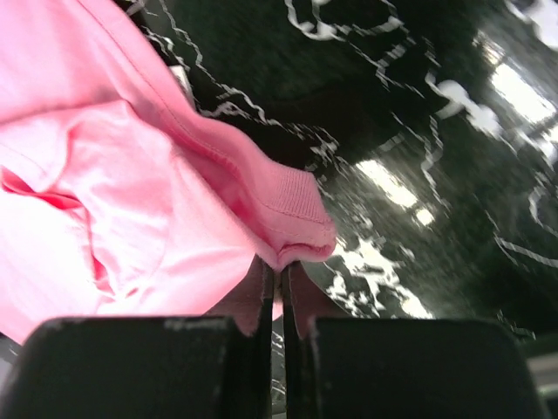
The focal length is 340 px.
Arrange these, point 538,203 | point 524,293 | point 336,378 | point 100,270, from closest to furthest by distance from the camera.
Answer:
1. point 336,378
2. point 538,203
3. point 524,293
4. point 100,270

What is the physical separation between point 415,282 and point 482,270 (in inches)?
1.38

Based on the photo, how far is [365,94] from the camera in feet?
0.466

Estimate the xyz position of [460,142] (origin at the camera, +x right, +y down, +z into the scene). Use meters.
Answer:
(0.073, -0.029, 0.140)

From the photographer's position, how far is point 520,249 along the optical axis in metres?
0.158

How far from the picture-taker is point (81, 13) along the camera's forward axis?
16.2 centimetres

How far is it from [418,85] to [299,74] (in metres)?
0.049

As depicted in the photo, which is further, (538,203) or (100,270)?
(100,270)

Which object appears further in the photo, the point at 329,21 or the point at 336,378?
the point at 329,21

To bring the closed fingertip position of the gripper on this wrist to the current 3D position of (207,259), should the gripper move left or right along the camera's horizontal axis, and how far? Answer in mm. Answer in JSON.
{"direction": "left", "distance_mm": 42}

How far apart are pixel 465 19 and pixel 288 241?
4.06 inches

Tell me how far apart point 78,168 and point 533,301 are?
0.271m

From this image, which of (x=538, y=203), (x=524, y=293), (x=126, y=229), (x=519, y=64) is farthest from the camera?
(x=126, y=229)

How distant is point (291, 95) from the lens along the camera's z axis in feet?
0.504

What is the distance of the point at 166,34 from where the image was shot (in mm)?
157

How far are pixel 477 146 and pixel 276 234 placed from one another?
90 mm

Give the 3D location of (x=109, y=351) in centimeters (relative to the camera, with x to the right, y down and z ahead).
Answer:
(-1.7, 1.3, 3.2)

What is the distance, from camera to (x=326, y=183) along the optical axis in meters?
0.175

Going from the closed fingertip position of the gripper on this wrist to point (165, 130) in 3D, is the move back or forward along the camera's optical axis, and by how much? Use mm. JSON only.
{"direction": "forward", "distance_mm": 29}

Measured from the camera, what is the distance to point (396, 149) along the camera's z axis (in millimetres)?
151

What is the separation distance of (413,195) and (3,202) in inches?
11.81

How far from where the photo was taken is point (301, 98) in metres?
0.153

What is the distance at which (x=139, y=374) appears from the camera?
3.1cm

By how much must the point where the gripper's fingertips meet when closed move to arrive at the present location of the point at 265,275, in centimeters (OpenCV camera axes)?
(-0.4, 0.1, -3.8)

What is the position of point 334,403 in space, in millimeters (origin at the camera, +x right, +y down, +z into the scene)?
(5, 17, 30)

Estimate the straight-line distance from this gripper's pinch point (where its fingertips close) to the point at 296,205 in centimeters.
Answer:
2.4

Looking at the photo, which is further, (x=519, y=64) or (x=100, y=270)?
(x=100, y=270)
